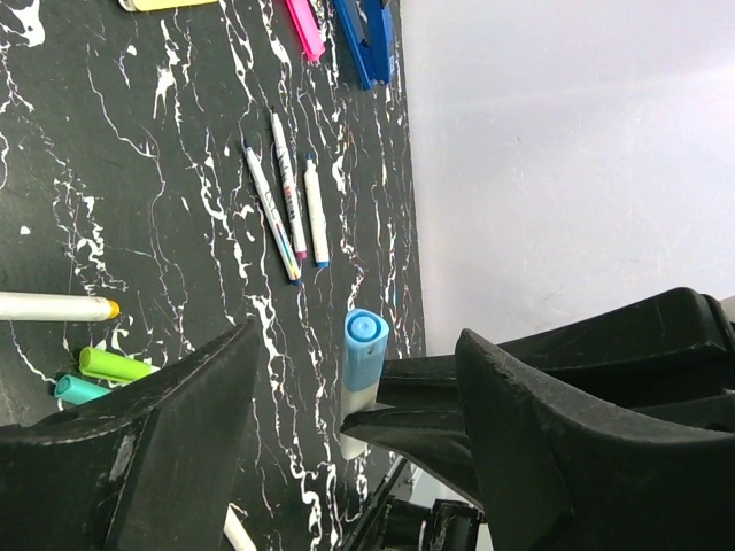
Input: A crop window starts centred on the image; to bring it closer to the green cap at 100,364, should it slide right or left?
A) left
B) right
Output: A)
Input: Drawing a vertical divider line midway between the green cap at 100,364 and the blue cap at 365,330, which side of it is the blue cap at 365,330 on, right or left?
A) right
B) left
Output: A)
